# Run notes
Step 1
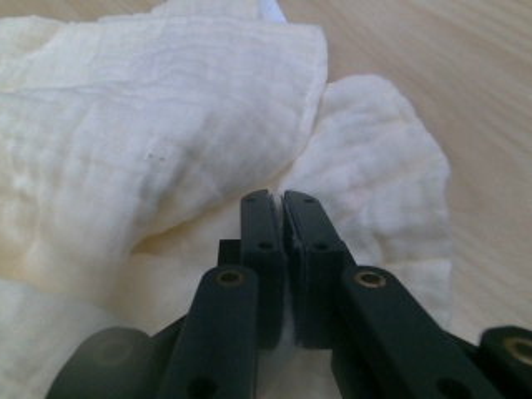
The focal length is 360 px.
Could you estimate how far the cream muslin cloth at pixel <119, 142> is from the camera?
Maybe 11.5 centimetres.
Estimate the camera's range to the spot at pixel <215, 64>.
About 13.1 centimetres.
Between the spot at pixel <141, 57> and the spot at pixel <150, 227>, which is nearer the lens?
That's the spot at pixel <150, 227>.
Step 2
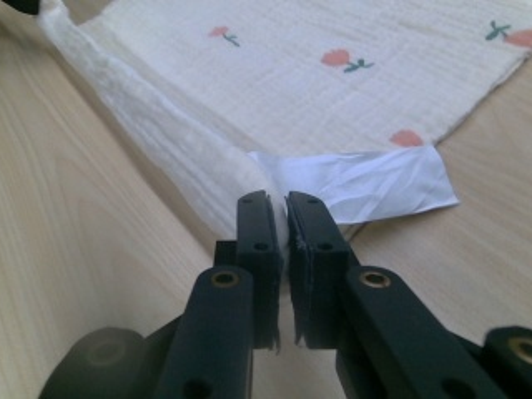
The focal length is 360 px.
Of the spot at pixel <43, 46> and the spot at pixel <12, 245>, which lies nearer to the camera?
the spot at pixel <12, 245>
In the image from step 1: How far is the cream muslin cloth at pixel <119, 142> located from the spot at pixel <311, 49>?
Just about 7.6 centimetres.
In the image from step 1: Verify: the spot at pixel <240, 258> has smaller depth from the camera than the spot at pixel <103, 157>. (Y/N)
Y
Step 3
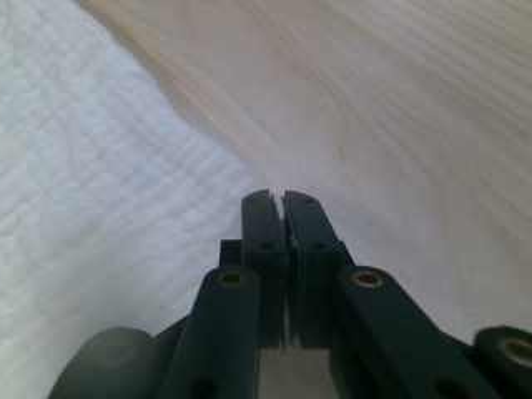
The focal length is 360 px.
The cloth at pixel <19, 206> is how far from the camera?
13.0 centimetres, roughly.
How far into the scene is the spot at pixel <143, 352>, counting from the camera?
It's about 5.4 centimetres away.
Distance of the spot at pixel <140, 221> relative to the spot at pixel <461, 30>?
It's about 13.7 centimetres.
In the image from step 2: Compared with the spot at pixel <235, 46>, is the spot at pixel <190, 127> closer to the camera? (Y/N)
Y
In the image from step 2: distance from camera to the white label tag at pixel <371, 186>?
Depth: 15.6 centimetres.
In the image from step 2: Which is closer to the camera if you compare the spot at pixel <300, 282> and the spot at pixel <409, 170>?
Looks like the spot at pixel <300, 282>.
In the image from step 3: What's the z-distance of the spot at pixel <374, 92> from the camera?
The depth is 13.2 centimetres.
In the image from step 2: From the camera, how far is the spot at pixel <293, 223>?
About 9.3 centimetres.
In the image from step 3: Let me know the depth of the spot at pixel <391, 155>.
About 12.1 centimetres from the camera.
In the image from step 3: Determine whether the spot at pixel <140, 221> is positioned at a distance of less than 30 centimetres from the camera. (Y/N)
Y
